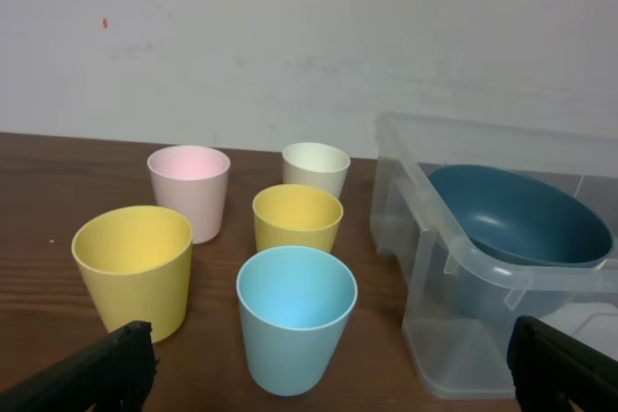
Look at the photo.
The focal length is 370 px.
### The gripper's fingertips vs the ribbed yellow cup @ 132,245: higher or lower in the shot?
lower

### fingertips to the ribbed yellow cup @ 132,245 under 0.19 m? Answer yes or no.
no

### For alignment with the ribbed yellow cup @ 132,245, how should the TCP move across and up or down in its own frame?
left: 0.151 m / down: 0.084 m

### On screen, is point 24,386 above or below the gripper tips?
below

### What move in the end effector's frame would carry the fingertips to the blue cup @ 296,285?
left: 0.020 m / down: 0.102 m / forward: 0.151 m

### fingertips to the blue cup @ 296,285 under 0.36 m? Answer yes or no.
yes

